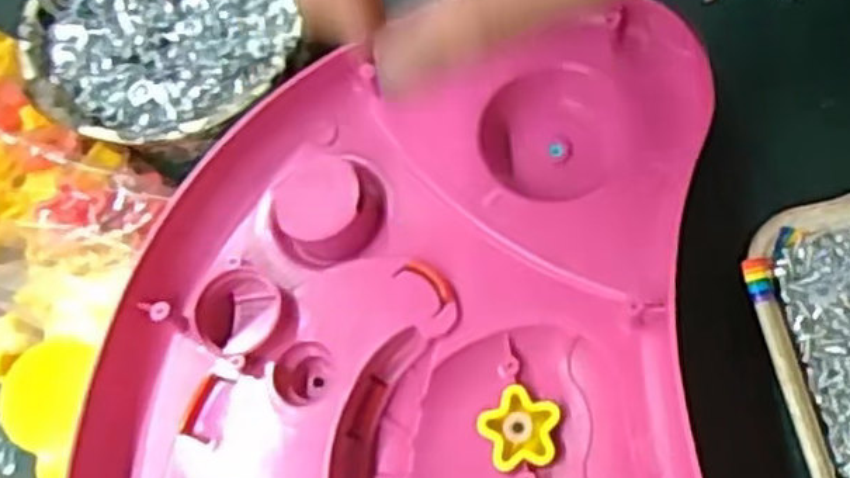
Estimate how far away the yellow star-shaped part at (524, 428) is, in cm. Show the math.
Edges: (512, 383), (512, 471)
Actual span ≈ 2.9 cm
Apparent span = 471 − 383 = 88 px
Focal length ≈ 940 px
Distance from the camera = focal length × actual span / apparent span = 940 × 2.9 / 88 = 31.0 cm
